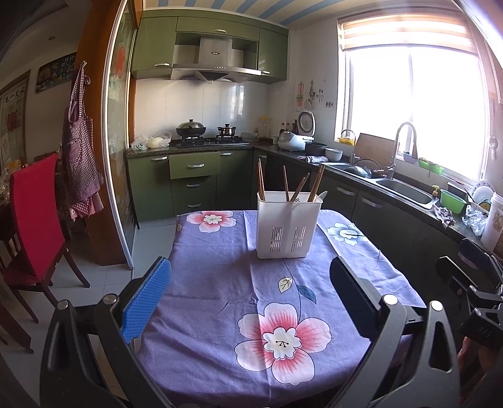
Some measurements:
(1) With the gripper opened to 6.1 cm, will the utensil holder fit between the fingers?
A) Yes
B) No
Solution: B)
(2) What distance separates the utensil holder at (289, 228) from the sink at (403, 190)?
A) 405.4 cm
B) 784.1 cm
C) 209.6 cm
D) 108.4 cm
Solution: D)
